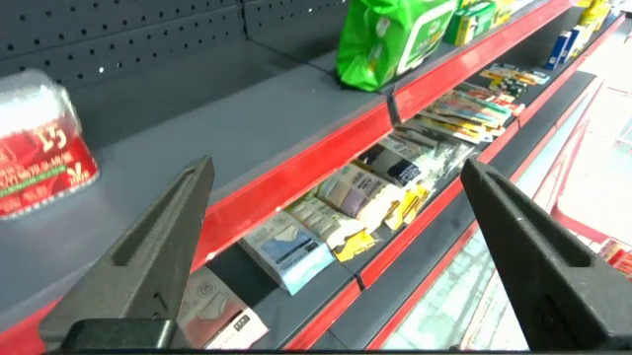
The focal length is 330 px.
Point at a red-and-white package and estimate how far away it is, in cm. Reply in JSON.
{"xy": [39, 138], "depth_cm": 25.4}
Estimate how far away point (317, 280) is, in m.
0.691
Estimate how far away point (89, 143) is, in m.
0.346
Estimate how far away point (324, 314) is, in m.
0.657
